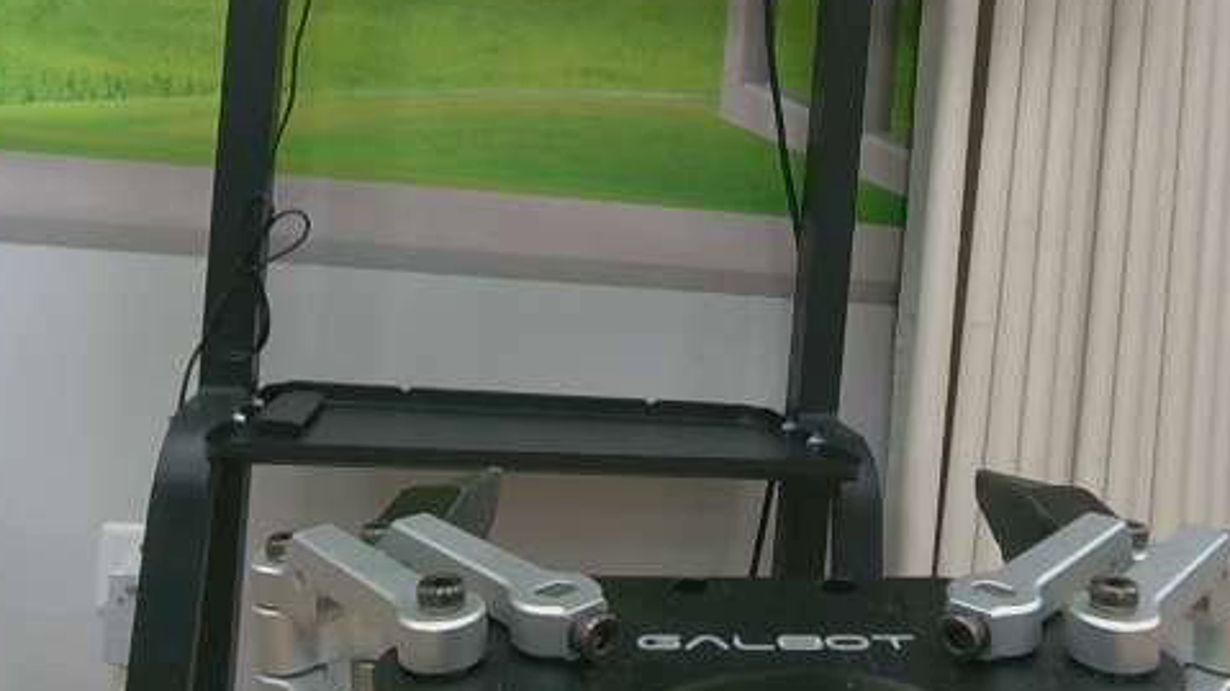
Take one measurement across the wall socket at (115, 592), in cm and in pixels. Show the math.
Real size ~ 13.0 cm
Edges: (109, 663), (122, 522)
Size in pixels = sqrt((122 - 109)**2 + (663 - 522)**2) = 142 px
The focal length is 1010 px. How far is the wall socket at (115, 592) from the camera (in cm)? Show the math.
Depth = focal length * real size / size in pixels = 1010 * 13.0 / 142 = 92.5 cm
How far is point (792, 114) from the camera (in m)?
1.05
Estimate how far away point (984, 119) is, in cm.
96.6
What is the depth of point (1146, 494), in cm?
99.2
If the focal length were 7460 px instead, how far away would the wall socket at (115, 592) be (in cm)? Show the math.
Depth = focal length * real size / size in pixels = 7460 * 13.0 / 142 = 683.0 cm
